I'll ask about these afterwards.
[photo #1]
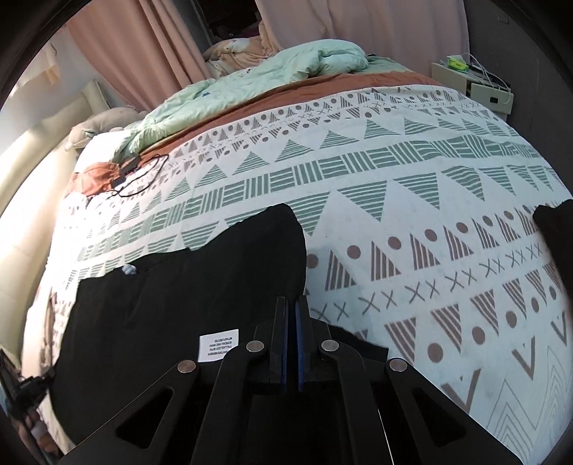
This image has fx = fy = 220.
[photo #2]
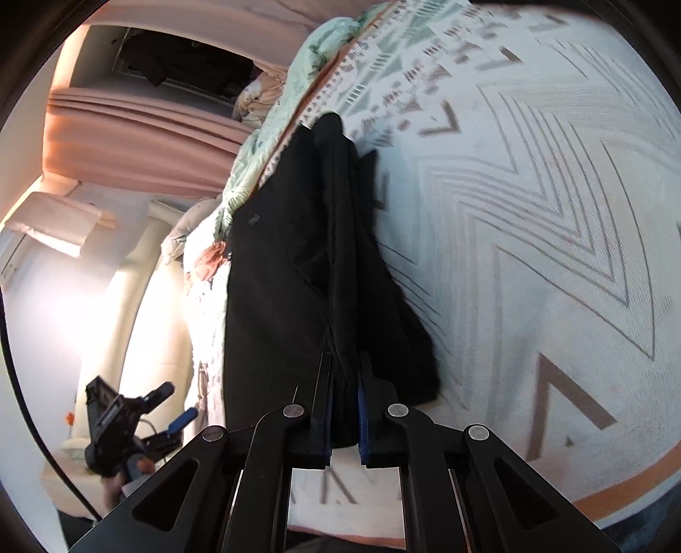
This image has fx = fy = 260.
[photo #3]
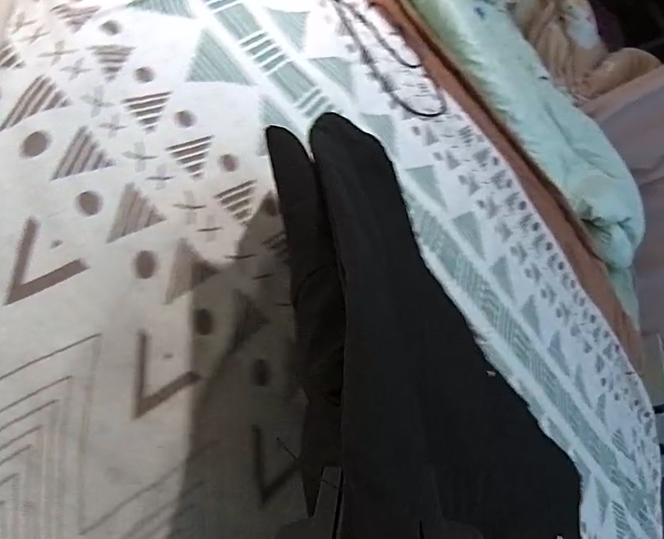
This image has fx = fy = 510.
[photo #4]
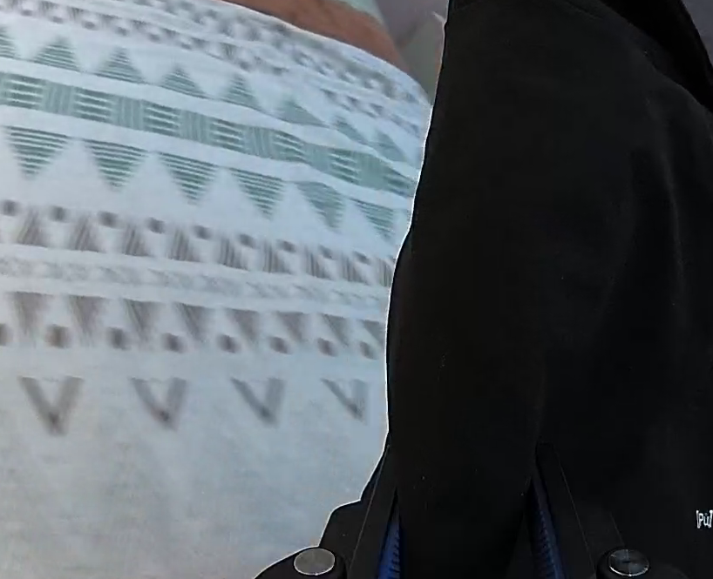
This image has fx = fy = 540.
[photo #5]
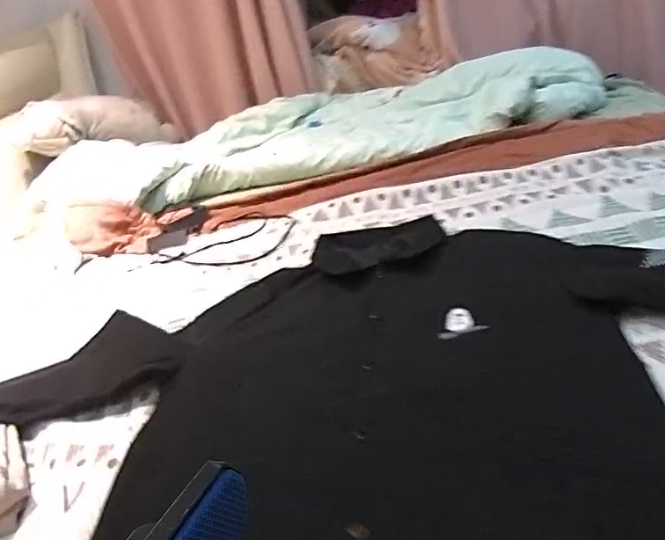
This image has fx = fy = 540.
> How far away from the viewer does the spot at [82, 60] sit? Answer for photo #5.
Around 70 inches
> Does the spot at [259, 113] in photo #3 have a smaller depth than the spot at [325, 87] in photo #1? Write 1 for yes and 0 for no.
1
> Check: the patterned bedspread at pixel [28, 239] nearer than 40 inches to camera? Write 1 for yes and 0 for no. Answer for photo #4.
1
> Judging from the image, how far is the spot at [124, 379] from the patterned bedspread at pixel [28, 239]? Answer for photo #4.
Around 6 inches
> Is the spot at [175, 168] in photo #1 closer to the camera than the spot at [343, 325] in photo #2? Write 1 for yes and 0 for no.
0
